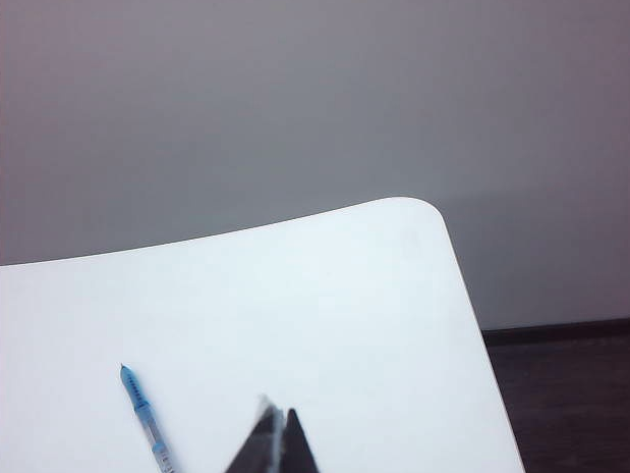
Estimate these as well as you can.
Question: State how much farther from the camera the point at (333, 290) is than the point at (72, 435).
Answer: ~6.5 cm

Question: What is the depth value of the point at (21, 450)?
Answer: ~32.9 cm

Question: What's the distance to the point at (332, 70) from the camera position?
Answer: ~71.6 cm

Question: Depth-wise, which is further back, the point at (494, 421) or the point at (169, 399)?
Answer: The point at (169, 399)

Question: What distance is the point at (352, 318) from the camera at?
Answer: ~36.8 cm

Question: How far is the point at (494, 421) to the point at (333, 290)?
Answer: ~16.3 cm

